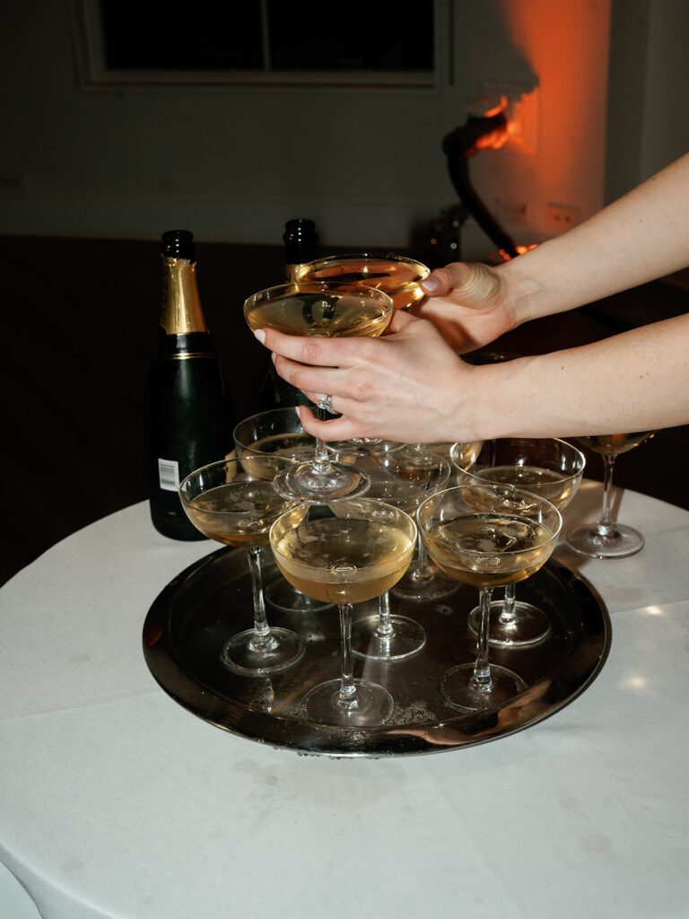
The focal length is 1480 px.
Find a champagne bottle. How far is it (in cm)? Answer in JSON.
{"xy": [181, 392], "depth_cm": 141.5}
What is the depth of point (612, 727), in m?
1.073
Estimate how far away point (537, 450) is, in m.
1.322
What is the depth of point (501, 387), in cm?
114.9
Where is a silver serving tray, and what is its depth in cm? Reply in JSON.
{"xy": [408, 681], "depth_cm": 113.6}
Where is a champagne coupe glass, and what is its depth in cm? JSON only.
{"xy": [486, 563], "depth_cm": 106.2}
